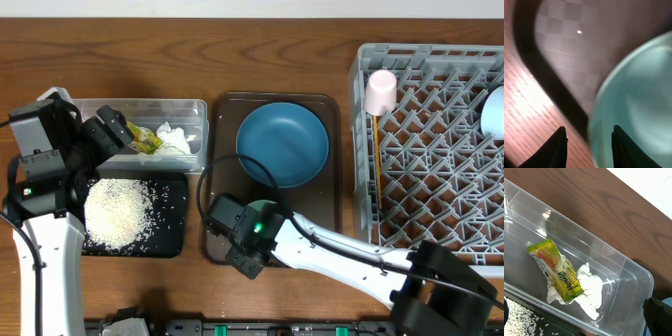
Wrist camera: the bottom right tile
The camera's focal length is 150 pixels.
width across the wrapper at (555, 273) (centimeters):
5.6
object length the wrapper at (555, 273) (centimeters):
12.8
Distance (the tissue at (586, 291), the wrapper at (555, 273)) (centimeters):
7.3
